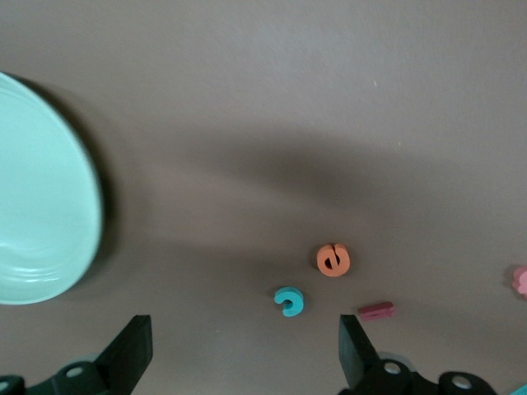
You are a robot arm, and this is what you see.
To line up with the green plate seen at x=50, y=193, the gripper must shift left.
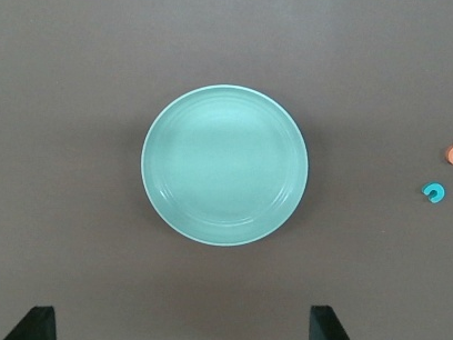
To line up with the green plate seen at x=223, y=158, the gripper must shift right.
